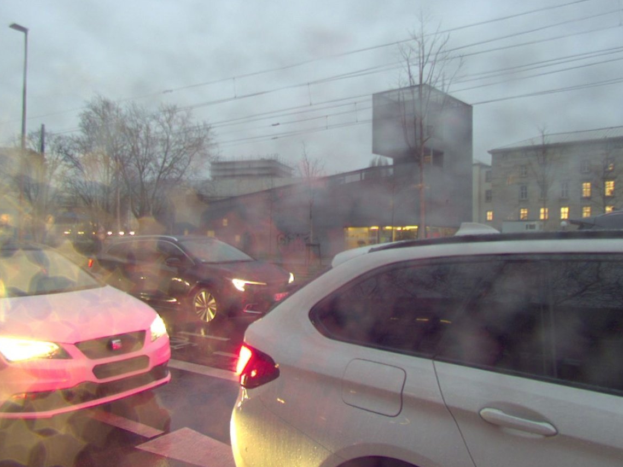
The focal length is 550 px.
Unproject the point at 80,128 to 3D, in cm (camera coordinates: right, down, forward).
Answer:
(-2734, -1207, 6240)

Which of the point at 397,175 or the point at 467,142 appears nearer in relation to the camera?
the point at 397,175

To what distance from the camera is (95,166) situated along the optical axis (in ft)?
205

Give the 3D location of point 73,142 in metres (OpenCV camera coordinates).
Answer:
(-27.50, -10.20, 60.74)

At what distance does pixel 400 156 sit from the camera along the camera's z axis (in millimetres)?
48285

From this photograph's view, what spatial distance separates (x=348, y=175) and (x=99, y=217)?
29.6 metres

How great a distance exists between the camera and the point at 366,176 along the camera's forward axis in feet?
152

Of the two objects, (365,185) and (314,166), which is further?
(365,185)

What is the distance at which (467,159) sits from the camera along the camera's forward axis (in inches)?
1955

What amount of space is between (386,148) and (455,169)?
6811mm

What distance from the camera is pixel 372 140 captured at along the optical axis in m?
45.9

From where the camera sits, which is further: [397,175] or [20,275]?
[397,175]

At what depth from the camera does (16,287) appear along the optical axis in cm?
569

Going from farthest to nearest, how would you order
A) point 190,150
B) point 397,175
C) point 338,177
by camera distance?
point 190,150 > point 338,177 > point 397,175

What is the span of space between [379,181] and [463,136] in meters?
9.45

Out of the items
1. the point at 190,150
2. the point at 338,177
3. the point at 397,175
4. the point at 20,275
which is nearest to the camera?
the point at 20,275

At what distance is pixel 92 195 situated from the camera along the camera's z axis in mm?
71344

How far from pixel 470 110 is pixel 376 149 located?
1085cm

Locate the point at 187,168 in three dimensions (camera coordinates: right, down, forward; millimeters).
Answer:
(-17633, -8928, 76033)

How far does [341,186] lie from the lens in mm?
47716

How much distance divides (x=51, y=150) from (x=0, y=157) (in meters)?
6.42

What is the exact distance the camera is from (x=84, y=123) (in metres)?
62.7

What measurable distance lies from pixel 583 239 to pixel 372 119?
1778 inches
